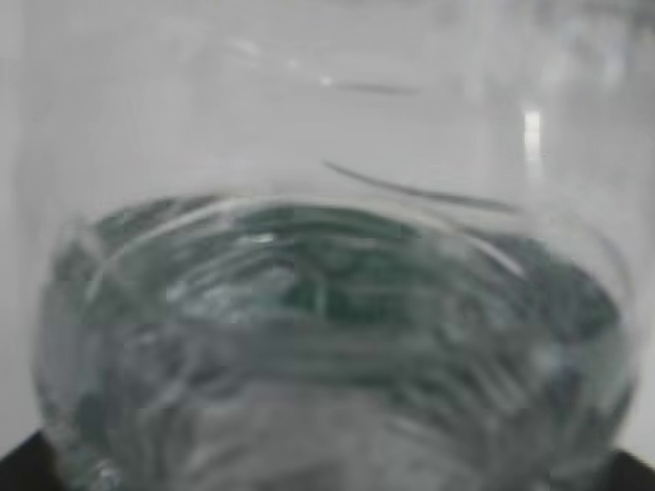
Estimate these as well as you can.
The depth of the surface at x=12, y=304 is 213 mm.
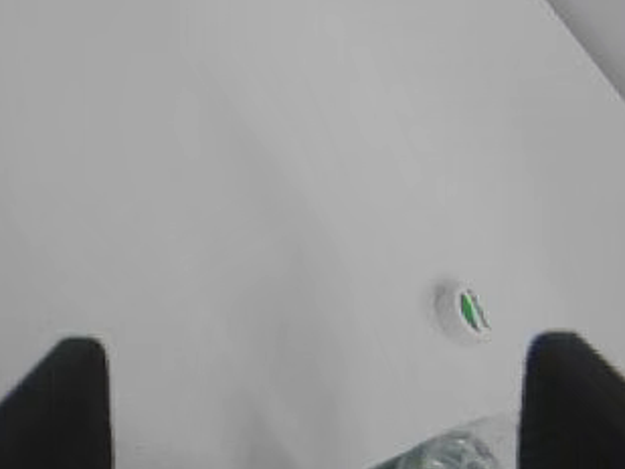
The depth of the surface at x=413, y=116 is 627 mm.
